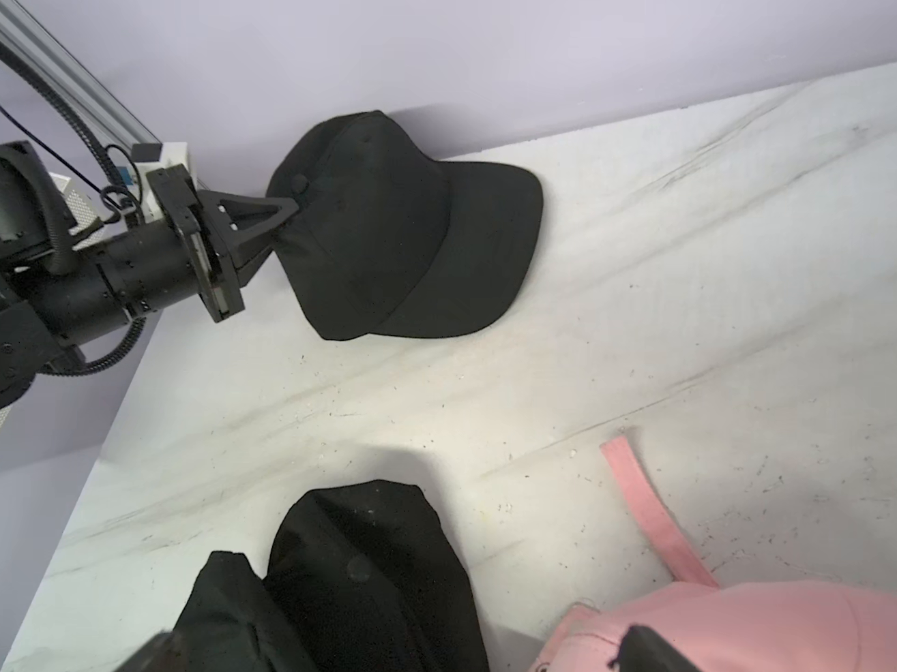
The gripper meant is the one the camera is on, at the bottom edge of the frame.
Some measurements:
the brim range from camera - 39.4 cm
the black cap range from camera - 39.9 cm
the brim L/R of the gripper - right
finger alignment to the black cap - right by 0.6 cm; up by 1.9 cm
